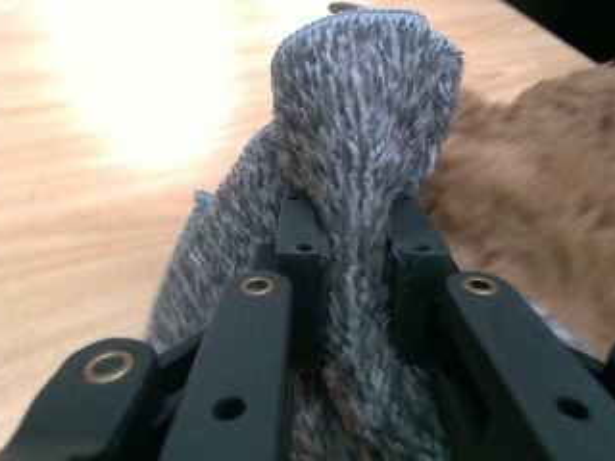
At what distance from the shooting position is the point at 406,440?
0.077 meters

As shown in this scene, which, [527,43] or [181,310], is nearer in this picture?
[181,310]

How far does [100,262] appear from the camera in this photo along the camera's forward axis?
0.196 metres

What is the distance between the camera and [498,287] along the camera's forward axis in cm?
7.5

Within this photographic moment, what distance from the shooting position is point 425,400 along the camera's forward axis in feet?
0.259

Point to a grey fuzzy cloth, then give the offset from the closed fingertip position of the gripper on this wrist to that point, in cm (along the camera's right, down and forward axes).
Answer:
[364,123], offset (0.6, -2.1, -0.9)

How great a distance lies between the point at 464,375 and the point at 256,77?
0.290m

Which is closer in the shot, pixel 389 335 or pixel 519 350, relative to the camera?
pixel 519 350

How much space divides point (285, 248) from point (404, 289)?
25mm

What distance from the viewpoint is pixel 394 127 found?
101 millimetres

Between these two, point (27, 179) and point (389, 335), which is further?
point (27, 179)

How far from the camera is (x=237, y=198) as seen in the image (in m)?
0.126

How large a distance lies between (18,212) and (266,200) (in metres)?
0.153

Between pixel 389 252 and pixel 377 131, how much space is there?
2.9cm

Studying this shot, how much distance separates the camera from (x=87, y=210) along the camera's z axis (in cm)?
21.3

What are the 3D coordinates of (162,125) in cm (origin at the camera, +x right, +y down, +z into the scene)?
(-9.0, -6.5, 26.3)

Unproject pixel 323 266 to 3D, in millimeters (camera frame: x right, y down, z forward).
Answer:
(3, 7, 87)

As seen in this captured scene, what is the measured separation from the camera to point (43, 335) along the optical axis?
0.562 feet
